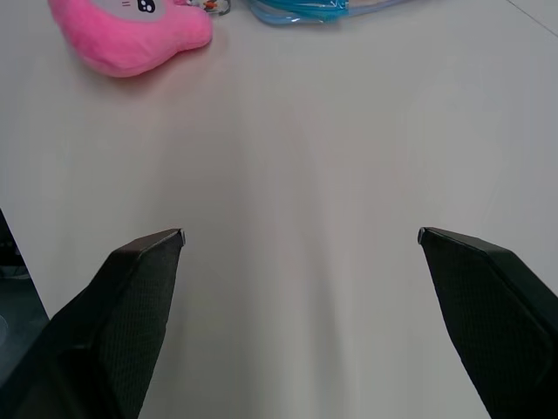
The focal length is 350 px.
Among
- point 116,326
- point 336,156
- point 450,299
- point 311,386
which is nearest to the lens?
point 116,326

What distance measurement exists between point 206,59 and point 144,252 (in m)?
0.221

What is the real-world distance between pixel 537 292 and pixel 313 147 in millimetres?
173

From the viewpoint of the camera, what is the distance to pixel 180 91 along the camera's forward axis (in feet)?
0.805

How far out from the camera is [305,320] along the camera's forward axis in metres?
0.177

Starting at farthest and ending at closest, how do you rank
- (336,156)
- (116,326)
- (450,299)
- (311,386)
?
(336,156) → (311,386) → (450,299) → (116,326)

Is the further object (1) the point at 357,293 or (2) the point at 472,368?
(1) the point at 357,293

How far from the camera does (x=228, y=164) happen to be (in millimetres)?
219

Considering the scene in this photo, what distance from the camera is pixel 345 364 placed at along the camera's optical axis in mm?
167

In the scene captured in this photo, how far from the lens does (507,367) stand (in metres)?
0.065

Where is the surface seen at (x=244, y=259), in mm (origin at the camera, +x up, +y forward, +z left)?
(-28, 191, 17)

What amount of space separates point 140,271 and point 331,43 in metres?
0.255

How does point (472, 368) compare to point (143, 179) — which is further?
point (143, 179)

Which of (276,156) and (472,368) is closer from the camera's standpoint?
(472,368)

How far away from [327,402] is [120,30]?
0.233 metres

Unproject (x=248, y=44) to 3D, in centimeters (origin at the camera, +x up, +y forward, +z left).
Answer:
(12.7, 26.5, 2.1)

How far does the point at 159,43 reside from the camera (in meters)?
0.223

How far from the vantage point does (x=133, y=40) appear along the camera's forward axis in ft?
0.687

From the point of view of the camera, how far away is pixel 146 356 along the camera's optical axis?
0.072m

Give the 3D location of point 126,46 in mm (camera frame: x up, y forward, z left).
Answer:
(99, 208, 90)

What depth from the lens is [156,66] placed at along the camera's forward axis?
25.3cm

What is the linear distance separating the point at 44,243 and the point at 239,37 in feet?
0.652

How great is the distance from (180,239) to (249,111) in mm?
158
